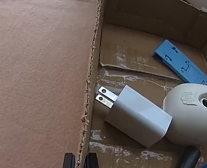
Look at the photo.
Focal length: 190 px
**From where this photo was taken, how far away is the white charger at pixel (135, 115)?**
about 0.137 m

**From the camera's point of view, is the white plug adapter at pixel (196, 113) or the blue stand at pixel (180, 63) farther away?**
the blue stand

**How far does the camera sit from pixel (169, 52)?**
about 0.220 m

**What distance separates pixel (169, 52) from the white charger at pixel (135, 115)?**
about 0.118 m

